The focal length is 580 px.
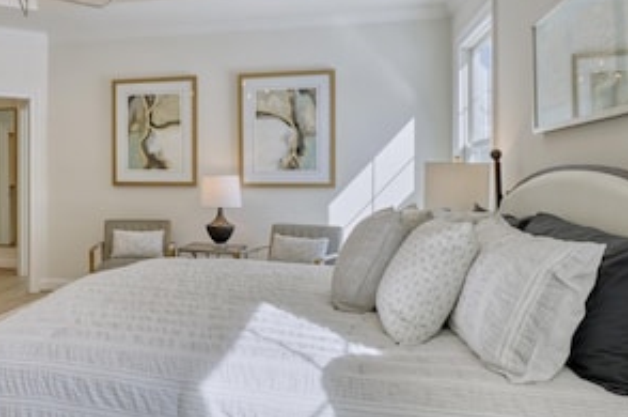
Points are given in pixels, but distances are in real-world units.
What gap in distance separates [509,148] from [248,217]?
7.88ft

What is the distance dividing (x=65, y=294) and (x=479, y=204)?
255 centimetres

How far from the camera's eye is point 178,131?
205 inches

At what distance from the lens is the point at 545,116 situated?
2.80 meters

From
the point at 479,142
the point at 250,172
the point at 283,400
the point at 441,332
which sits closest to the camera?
the point at 283,400

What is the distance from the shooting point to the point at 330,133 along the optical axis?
509cm

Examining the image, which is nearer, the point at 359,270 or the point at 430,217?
the point at 359,270

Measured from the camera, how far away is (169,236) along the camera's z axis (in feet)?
17.0

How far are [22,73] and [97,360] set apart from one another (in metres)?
4.45

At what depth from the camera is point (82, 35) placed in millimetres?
5163

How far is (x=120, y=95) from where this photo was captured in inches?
206

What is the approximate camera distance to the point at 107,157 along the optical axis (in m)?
5.31

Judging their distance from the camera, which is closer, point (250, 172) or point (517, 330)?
point (517, 330)

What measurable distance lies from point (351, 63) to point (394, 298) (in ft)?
11.4

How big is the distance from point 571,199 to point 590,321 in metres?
0.74

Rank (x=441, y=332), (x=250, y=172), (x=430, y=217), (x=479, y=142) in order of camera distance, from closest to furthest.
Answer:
(x=441, y=332)
(x=430, y=217)
(x=479, y=142)
(x=250, y=172)

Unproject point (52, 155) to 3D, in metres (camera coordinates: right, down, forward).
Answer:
(-2.61, -0.52, 5.32)

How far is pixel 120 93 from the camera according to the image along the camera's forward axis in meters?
5.22

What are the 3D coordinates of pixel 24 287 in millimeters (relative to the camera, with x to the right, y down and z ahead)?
(-2949, 821, 5461)

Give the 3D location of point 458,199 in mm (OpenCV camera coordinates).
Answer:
(782, -64, 3671)

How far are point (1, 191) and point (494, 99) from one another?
588cm

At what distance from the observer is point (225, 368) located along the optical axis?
1567 millimetres

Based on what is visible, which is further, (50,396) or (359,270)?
(359,270)
